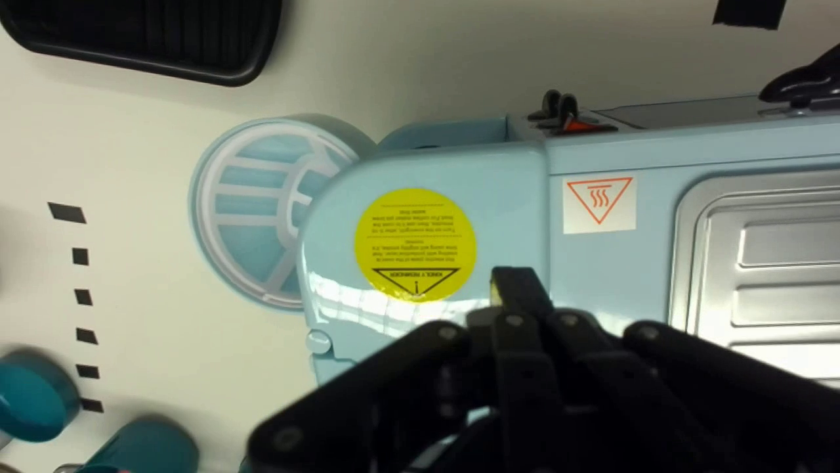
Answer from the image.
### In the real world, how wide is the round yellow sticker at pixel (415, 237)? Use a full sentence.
The span of the round yellow sticker at pixel (415, 237) from edge to edge is 0.064 metres.

